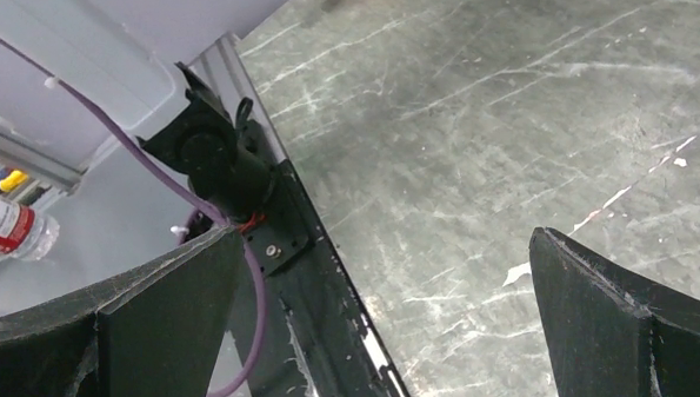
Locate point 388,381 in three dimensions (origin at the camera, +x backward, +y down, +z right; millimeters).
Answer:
(-385, 135, 30)

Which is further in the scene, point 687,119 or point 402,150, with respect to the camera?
point 402,150

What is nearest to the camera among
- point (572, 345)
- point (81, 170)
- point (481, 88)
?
point (572, 345)

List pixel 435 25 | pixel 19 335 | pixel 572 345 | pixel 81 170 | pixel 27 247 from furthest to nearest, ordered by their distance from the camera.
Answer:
pixel 81 170
pixel 27 247
pixel 435 25
pixel 572 345
pixel 19 335

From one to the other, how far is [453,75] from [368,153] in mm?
111

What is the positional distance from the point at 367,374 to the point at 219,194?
0.693 feet

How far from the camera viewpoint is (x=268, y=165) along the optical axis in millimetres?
540

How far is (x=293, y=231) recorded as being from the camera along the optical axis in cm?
49.1

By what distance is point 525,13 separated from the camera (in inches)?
18.33

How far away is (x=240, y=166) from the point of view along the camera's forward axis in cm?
48.9

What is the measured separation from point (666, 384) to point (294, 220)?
438 millimetres

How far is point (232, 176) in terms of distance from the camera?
0.482 m

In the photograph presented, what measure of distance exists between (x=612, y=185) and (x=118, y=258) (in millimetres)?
540

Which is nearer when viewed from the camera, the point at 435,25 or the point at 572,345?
the point at 572,345

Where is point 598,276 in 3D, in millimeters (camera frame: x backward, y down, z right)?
(-99, 16, 50)

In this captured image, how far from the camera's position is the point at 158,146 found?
0.427m

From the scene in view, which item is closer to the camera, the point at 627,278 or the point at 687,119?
the point at 627,278

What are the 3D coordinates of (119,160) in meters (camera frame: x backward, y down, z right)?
(-0.728, -0.052, -0.311)

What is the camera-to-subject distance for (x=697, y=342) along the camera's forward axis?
0.062 meters

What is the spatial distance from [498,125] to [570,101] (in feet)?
0.204

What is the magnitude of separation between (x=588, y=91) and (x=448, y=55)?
148 mm

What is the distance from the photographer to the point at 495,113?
1.427 ft

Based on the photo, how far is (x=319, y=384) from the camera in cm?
41.4
